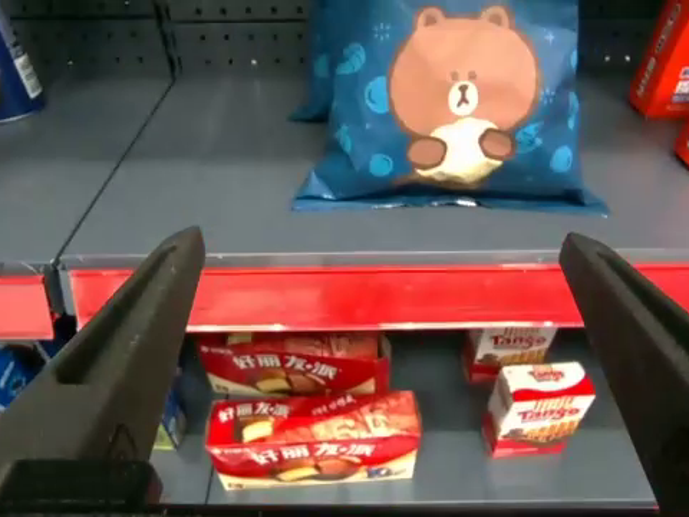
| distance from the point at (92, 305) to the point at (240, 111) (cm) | 22.4 |
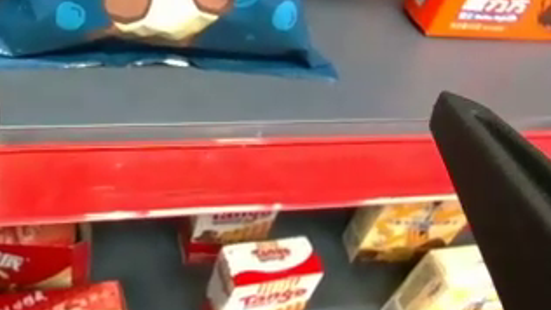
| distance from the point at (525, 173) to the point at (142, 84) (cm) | 22.9 |
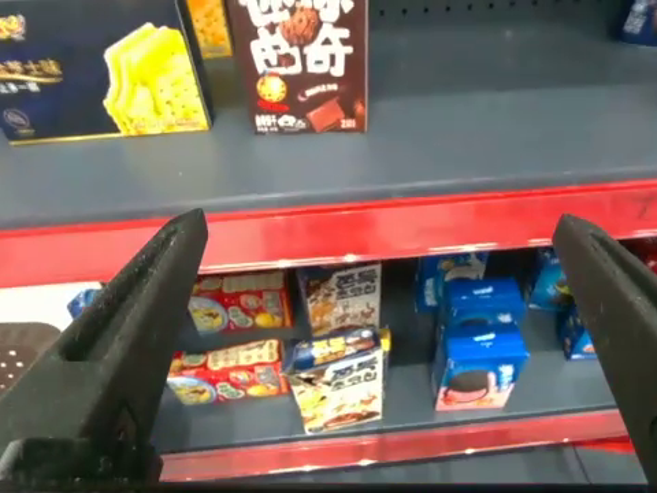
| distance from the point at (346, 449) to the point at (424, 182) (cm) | 41.5 |
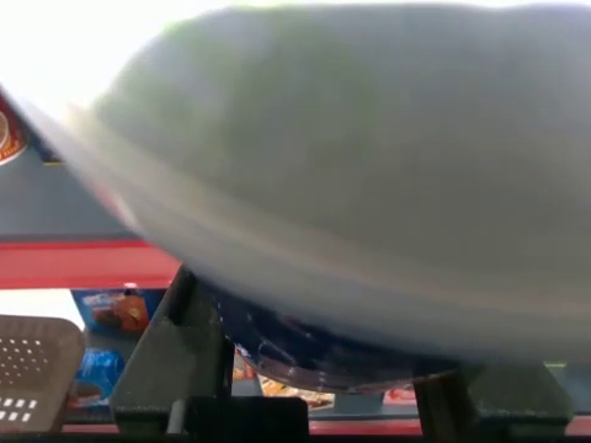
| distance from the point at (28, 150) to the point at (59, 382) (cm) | 22.6 |
